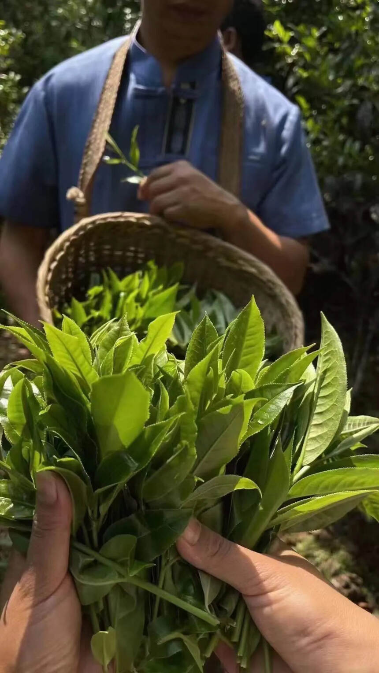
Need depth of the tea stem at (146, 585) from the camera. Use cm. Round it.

41 centimetres

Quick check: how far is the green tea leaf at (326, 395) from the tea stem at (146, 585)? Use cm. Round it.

14 centimetres

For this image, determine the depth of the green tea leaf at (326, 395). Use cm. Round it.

45 centimetres

